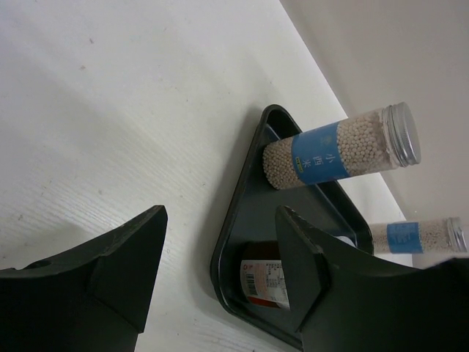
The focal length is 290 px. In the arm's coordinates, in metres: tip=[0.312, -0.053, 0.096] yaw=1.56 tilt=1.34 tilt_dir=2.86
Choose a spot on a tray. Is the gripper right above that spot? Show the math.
Tray: at (323, 204)
Going straight down, the gripper lands at: (133, 229)
Error right in the image: about 0.306 m
Error up in the image: about 0.074 m
Image right, in the arm's axes = (cos(yaw), sin(yaw)) = (cos(1.56), sin(1.56)) = (0.011, 1.000)
Image up, in the arm's axes = (-sin(yaw), cos(yaw)) = (-1.000, 0.011)
Move = error right * image right + error up * image up = 0.306 * (0.011, 1.000) + 0.074 * (-1.000, 0.011) = (-0.071, 0.307) m
New position = tip + move = (0.312, -0.053) + (-0.071, 0.307) = (0.241, 0.254) m
Length of the move = sqrt((-0.071)^2 + 0.307^2) = 0.315 m
Lined up (within 0.02 m)? 0.315 >= 0.02, so no
